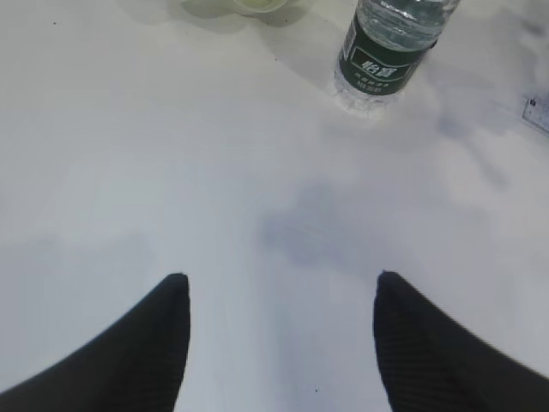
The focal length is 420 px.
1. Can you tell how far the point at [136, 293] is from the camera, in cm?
29.0
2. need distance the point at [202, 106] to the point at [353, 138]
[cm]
12.6
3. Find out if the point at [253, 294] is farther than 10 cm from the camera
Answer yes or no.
Yes.
